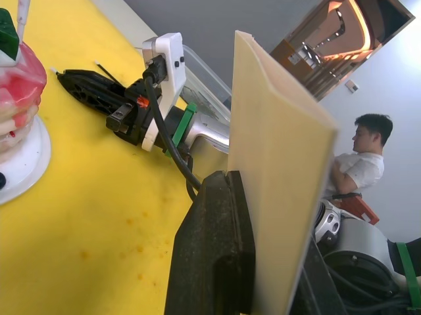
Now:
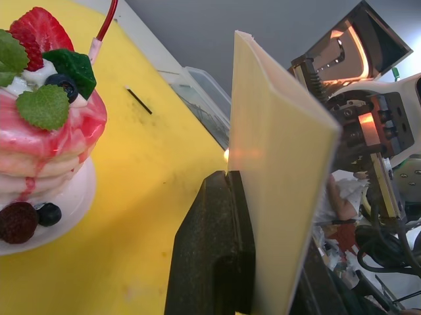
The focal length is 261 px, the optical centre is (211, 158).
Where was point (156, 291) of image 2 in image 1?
[116, 255]
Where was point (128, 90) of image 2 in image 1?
[98, 65]
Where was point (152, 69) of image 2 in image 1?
[128, 45]
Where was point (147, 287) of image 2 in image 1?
[106, 251]
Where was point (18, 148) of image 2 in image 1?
out of view
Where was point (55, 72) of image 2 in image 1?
out of view
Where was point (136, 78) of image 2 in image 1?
[108, 54]
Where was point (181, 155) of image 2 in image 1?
hidden
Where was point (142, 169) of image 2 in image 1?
[108, 141]
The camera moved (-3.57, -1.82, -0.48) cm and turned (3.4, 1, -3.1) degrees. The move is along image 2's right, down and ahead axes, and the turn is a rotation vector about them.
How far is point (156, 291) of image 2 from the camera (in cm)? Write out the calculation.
In image 1: (116, 255)
Lens distortion: small
Corrected for the turn = (116, 255) rotated by (-3.4, -1, 3.1) degrees = (103, 268)
Disparity in x = 103 - 156 = -53 px
Pixels from centre = 103 - 211 = -108 px
Depth = (focal length * move right - pixels from centre * move ahead) / disparity = (261 * (-3.57) - (-108) * (-0.48)) / (-53) = (-931.77 - 51.84) / (-53) = -983.61 / (-53) = 18.6 cm
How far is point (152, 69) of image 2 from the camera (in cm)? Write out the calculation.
In image 1: (128, 45)
Lens distortion: small
Corrected for the turn = (128, 45) rotated by (-3.4, -1, 3.1) degrees = (131, 58)
Disparity in x = 131 - 152 = -21 px
Pixels from centre = 131 - 211 = -80 px
Depth = (focal length * move right - pixels from centre * move ahead) / disparity = (261 * (-3.57) - (-80) * (-0.48)) / (-21) = (-931.77 - 38.4) / (-21) = -970.17 / (-21) = 46.2 cm
